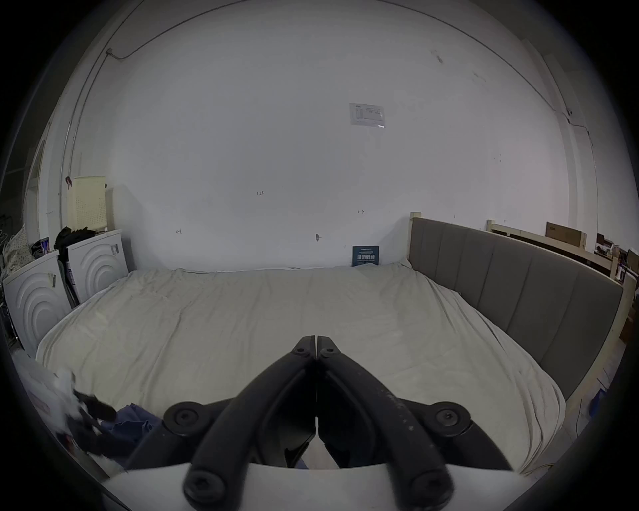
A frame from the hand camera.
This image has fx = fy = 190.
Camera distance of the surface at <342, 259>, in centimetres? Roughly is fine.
120 cm
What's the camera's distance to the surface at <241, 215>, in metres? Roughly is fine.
1.09 m
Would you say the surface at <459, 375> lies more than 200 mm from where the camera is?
Yep
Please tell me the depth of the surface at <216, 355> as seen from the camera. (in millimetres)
418 mm
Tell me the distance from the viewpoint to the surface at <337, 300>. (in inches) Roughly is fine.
28 in
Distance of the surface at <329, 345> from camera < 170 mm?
Yep
